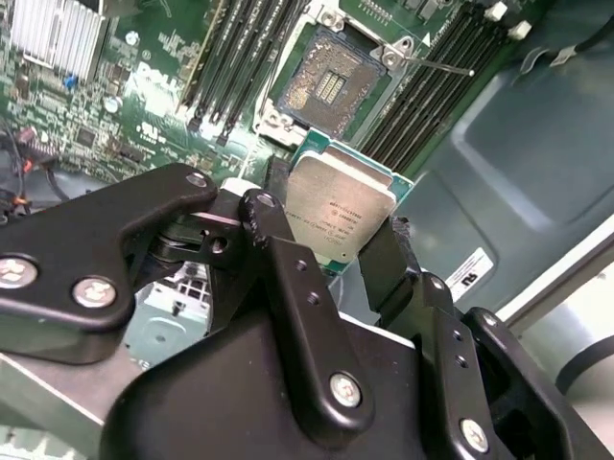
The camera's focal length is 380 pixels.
(1) depth from camera for the cpu located at (342, 211)
No need to be exact. Answer in a sentence.
Solution: The camera is separated from the cpu located at (342, 211) by 15 centimetres.
(2) distance from camera to pixel (550, 179)? No need to be exact. Answer in a sentence.
Solution: From the viewpoint of this photo, pixel (550, 179) is 18 centimetres away.
(3) Which lies at the greater depth: pixel (427, 328) or pixel (454, 89)? Answer in a sentence.
Solution: Checking pixel (427, 328) against pixel (454, 89), the farther from the camera turns out to be pixel (454, 89).
(4) How far away from the viewer does pixel (98, 143) sit? No need to be exact. Answer in a sentence.
Solution: From where the picture was taken, pixel (98, 143) is about 27 centimetres away.
(5) Depth estimate for pixel (150, 79), please. No need to be exact. Answer in a sentence.
Solution: Relative to the camera, pixel (150, 79) sits at a depth of 24 centimetres.
(6) Depth of pixel (443, 127) from the viewer? No need to be exact. Answer in a sentence.
Solution: The range from the camera to pixel (443, 127) is 27 centimetres.
(7) What's the camera depth reading for pixel (19, 182)? No need to be exact. Answer in a sentence.
Solution: The camera sees pixel (19, 182) at a depth of 27 centimetres.
(8) Please determine how far apart pixel (454, 89) and pixel (427, 328) are. No need to be exact. Answer in a sentence.
Solution: distance from pixel (454, 89) to pixel (427, 328) is roughly 21 centimetres
